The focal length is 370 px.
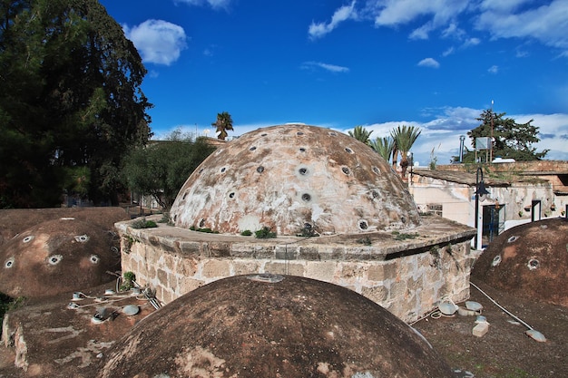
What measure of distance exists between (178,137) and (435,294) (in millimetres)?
18806

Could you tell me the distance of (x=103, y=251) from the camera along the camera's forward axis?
300 inches

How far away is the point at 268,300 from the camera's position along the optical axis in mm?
1984

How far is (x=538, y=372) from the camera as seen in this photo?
376cm

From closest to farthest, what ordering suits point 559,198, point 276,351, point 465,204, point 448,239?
point 276,351
point 448,239
point 465,204
point 559,198

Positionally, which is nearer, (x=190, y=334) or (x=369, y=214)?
(x=190, y=334)

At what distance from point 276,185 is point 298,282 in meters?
3.27

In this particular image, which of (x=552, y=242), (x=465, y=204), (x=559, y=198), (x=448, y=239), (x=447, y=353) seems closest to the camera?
(x=447, y=353)

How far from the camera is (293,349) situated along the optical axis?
1.71 metres

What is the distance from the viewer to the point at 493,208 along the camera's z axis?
14227 mm

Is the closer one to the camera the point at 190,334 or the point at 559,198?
the point at 190,334

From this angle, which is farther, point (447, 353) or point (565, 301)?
point (565, 301)

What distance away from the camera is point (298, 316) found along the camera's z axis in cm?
188

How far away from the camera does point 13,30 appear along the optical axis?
15.5m

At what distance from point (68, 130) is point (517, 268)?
18178mm

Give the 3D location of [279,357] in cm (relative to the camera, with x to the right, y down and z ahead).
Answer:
(-2, 77, 167)

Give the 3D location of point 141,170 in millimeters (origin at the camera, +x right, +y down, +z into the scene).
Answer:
(-6879, -874, 17594)

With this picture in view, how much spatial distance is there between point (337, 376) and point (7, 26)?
2073 centimetres

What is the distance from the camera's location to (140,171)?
17.5 meters

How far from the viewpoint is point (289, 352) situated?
1.69 meters

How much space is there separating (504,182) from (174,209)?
41.9ft

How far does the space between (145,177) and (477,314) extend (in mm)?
15727

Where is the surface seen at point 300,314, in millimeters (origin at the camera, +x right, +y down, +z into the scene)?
(87, 650, 1897)
